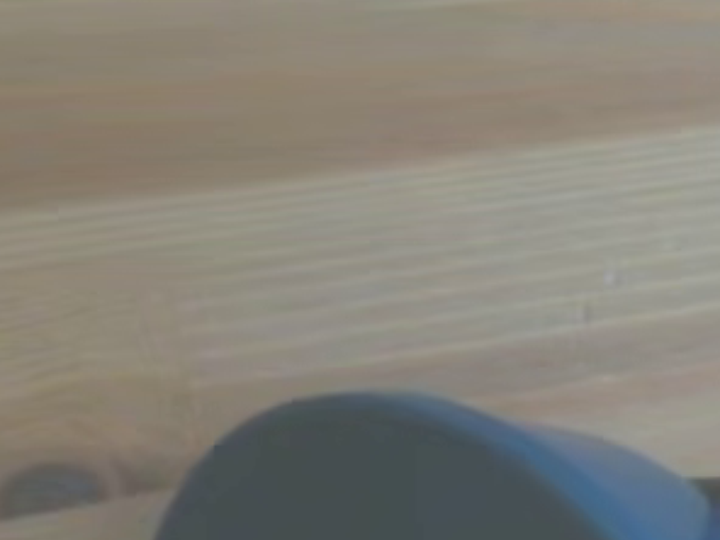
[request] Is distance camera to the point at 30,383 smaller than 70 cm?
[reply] yes
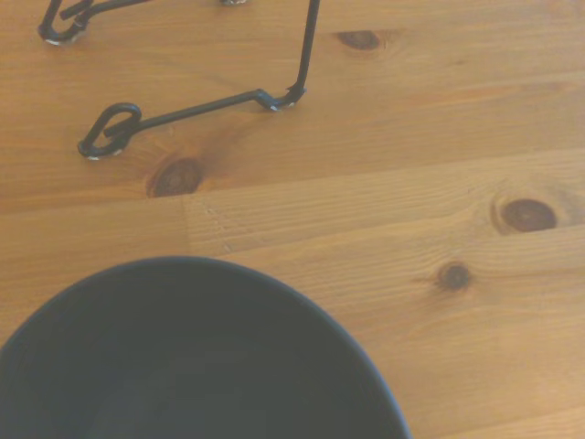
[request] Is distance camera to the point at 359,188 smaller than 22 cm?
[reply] no
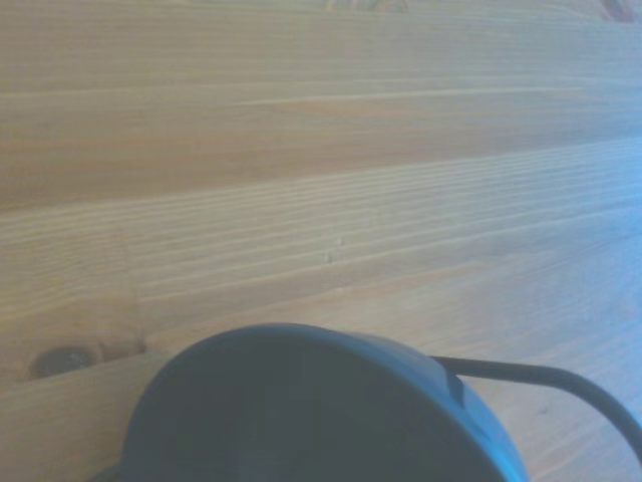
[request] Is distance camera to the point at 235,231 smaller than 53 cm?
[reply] yes
